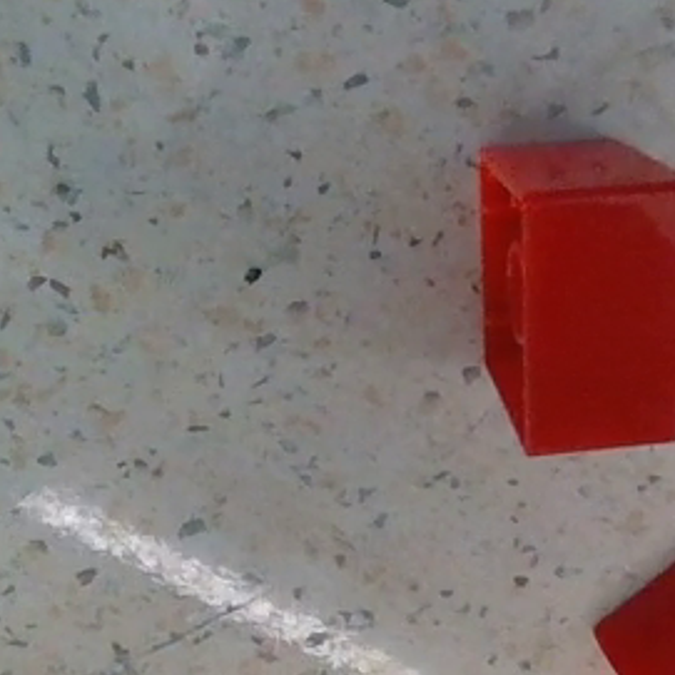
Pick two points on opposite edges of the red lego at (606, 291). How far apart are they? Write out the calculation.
Physical size ≈ 3.9 cm
Opposite edges: (602, 140), (611, 446)
Size in the image = √((611 - 602)² + (446 - 140)²) = 306 px
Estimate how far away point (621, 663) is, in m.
0.161
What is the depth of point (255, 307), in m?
0.137
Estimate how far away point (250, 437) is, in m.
0.145
